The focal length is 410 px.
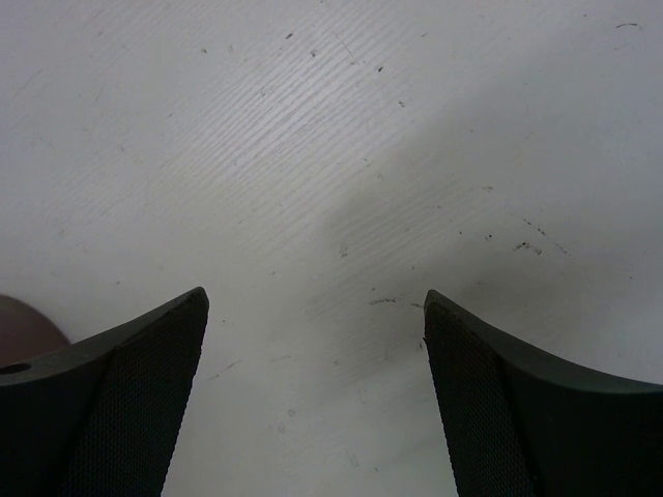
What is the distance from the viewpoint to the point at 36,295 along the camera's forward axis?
0.293 meters

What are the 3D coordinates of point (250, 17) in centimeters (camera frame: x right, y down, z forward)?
(-4.6, -13.4, 22.6)

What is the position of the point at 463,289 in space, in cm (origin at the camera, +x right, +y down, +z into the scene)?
(7.6, 2.0, 23.5)

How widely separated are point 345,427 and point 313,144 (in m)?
0.183

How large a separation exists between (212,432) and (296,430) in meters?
0.064

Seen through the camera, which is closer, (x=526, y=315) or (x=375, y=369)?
(x=526, y=315)

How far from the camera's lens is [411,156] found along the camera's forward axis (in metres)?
0.225

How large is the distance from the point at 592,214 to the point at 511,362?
172 millimetres

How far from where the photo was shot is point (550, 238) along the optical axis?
8.67 inches

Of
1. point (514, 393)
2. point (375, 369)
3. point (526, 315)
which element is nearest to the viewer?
point (514, 393)

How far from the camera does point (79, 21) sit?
24.5 centimetres

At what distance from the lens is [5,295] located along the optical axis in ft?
0.980

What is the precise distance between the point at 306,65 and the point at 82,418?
0.673ft

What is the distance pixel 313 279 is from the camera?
25.1 centimetres

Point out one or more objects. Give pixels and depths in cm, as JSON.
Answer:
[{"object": "table", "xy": [311, 155], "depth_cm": 23.5}]

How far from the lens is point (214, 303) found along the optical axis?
26.7cm

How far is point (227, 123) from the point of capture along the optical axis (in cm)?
24.1

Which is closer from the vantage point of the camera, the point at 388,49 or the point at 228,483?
the point at 388,49
